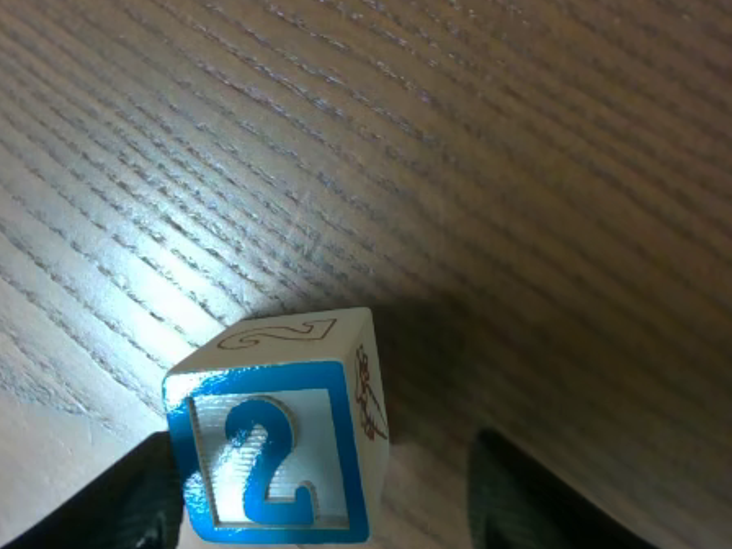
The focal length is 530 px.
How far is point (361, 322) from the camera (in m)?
0.093
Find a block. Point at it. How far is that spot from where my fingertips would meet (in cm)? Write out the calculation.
Where the fingertips would meet: pixel (317, 471), depth ≈ 9.5 cm
Block: pixel (275, 396), depth ≈ 7.7 cm
Ahead = object depth - fingertip depth = 7.7 - 9.5 = -1.8 cm
Right of the fingertips ≈ -0.6 cm
Down from the fingertips ≈ -1.8 cm
Total distance = sqrt(ahead^2 + right^2 + down^2) = sqrt((-1.8)^2 + (-0.6)^2 + (-1.8)^2) = 2.6 cm
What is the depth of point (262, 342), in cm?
8.9
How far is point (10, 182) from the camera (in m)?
0.115
